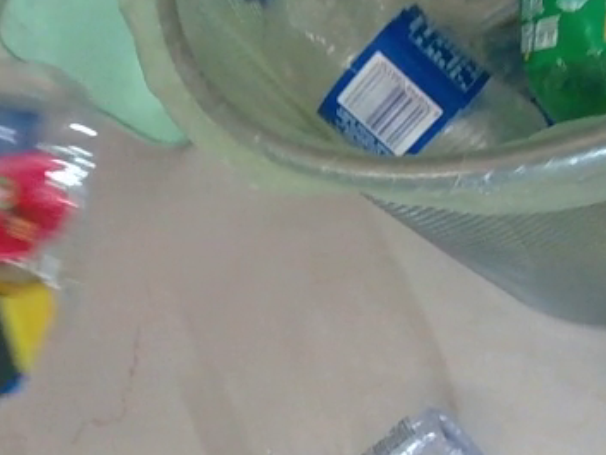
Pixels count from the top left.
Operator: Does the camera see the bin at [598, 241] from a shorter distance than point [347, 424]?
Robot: Yes
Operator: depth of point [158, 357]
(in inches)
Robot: Approximately 23 inches
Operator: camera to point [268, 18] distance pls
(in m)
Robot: Approximately 0.28 meters
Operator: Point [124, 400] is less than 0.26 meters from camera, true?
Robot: No
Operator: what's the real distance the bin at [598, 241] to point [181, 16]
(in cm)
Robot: Approximately 17 centimeters
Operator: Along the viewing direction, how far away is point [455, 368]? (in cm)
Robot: Approximately 44 centimeters
